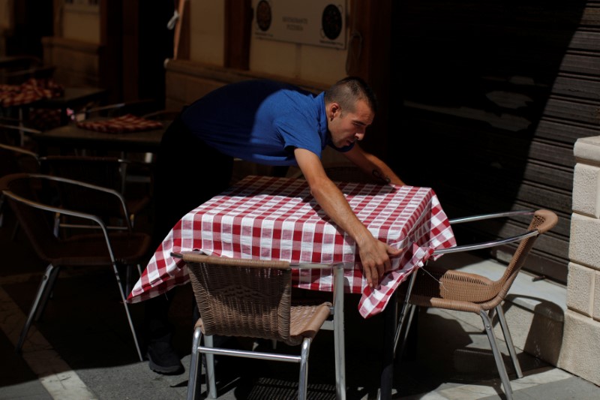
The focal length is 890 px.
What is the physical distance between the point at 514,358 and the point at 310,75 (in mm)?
3727

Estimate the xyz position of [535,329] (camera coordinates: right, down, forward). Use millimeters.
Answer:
(1326, 732, 5008)

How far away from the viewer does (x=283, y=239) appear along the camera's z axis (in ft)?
12.5

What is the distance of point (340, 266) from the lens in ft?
11.9

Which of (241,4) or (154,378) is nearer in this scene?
(154,378)

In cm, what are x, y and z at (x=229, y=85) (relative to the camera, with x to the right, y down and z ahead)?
(-35, -57, 446)

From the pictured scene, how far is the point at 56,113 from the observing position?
9.48 meters

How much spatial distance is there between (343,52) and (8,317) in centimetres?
336

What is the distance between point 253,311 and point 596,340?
6.69ft

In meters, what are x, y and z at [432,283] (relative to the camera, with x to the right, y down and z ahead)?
(0.68, 0.43, 4.56)

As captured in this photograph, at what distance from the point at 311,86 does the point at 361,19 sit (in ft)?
2.97

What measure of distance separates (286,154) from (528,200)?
2159 millimetres

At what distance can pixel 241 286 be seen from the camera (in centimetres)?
353

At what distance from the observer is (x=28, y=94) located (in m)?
8.34

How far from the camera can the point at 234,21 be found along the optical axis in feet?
28.7

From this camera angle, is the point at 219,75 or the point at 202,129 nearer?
the point at 202,129

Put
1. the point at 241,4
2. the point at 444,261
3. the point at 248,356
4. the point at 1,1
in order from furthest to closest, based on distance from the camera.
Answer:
1. the point at 1,1
2. the point at 241,4
3. the point at 444,261
4. the point at 248,356

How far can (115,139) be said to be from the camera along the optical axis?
6414 mm

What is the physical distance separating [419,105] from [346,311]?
5.89 feet

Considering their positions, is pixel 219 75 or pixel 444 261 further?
pixel 219 75

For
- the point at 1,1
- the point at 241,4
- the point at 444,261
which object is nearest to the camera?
the point at 444,261

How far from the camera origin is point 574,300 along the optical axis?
4.75 m

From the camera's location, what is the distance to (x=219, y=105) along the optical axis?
173 inches
